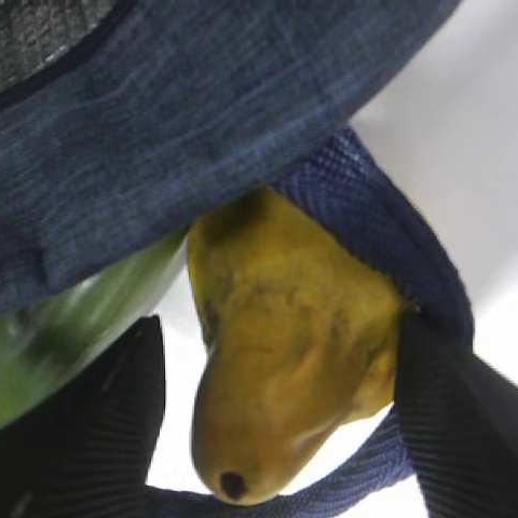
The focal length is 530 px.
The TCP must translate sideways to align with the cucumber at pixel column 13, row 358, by 0.06 meters left.
